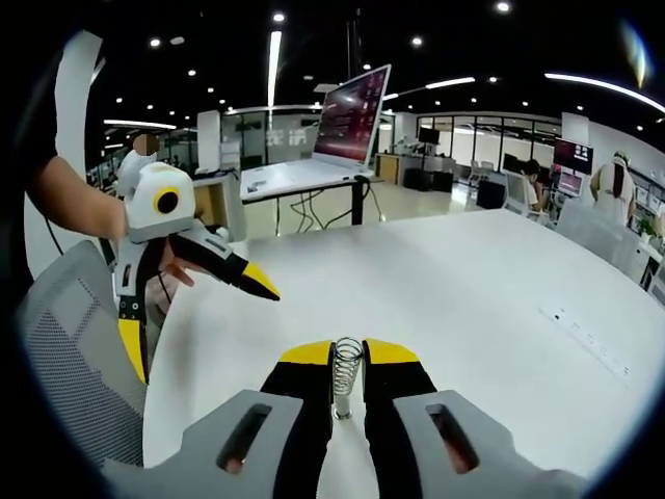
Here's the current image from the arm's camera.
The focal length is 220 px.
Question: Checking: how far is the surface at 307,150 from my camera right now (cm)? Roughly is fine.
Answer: Seen from the camera, the surface at 307,150 lies at a depth of 543cm.

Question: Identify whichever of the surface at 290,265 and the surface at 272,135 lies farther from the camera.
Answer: Depth comparison of the surface at 290,265 and the surface at 272,135: the farther is the surface at 272,135.

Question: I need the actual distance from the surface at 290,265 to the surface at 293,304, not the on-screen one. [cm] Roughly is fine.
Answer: The distance separating the surface at 290,265 and the surface at 293,304 is roughly 11cm.

